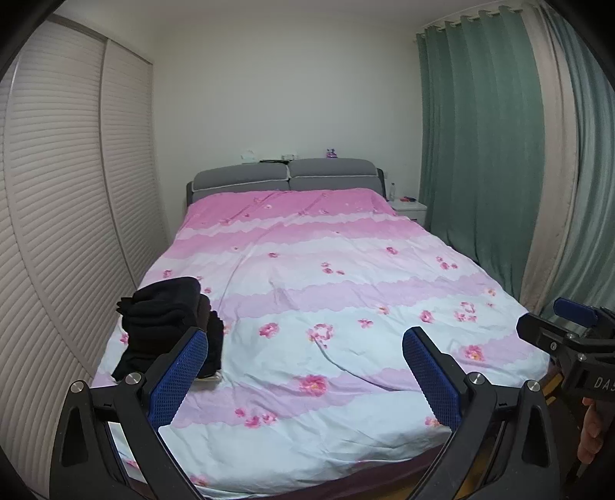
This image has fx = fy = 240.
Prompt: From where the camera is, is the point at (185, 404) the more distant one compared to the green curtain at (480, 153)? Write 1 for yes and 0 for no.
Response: 0

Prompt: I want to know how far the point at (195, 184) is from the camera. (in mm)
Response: Maybe 1971mm.

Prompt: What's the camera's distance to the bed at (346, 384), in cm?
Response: Roughly 56.6cm from the viewpoint.

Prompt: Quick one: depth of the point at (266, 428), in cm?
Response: About 45.5cm.

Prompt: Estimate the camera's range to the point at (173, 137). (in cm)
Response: Its depth is about 190.5cm.

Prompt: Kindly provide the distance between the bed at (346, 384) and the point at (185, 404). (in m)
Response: About 0.447m.

